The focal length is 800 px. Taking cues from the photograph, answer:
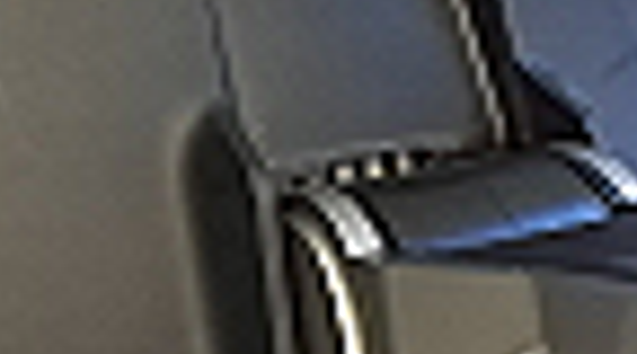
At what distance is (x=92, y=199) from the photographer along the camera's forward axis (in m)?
0.404

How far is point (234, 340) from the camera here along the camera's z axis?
0.409 metres

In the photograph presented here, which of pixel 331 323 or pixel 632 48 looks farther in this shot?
pixel 632 48

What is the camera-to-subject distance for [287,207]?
0.388 metres

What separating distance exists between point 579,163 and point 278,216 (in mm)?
162

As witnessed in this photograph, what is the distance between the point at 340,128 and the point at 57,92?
172 mm

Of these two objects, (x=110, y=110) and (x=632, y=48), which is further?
(x=632, y=48)

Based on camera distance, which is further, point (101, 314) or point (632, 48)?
point (632, 48)

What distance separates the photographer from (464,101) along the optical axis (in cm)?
53.2

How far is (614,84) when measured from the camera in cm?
54.6

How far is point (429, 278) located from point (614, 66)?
0.287m

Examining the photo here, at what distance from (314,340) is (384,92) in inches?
7.32

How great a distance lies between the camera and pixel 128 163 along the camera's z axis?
0.410 meters

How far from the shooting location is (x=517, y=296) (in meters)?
0.305

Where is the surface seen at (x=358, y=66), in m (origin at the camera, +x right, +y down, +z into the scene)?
(0.025, -0.070, 0.505)

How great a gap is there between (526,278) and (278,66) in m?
0.231

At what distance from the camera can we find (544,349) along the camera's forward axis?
30.0 cm

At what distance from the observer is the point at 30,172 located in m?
0.396

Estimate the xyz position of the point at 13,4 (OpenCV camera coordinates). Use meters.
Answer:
(-0.158, -0.089, 0.399)

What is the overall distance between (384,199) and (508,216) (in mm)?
59

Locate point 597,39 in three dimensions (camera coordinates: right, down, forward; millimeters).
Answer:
(184, -92, 545)
